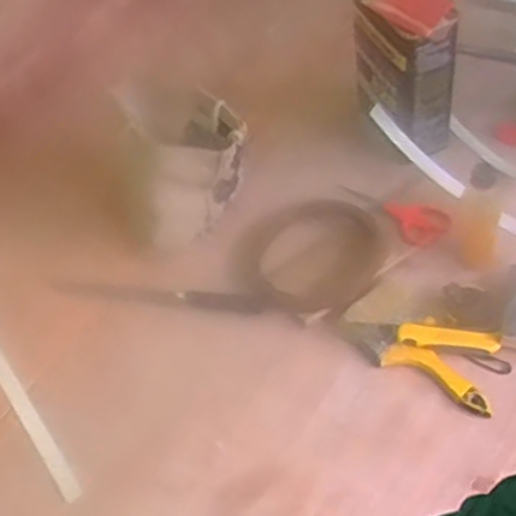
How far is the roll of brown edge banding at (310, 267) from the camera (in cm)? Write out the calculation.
Edge pixels: (235, 257), (384, 257)
Actual span parallel to the image plane ≈ 20.7 cm
Span in pixels = 384 - 235 = 149 px
Focal length ≈ 760 px
Distance = focal length * actual span / span in pixels = 760 * 20.7 / 149 = 105.6 cm
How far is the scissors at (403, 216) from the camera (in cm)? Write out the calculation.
Edge pixels: (347, 191), (448, 213)
Actual span parallel to the image plane ≈ 14.5 cm
Span in pixels = sqrt((448 - 347)^2 + (213 - 191)^2) = 103 px
Distance = focal length * actual span / span in pixels = 760 * 14.5 / 103 = 107.0 cm
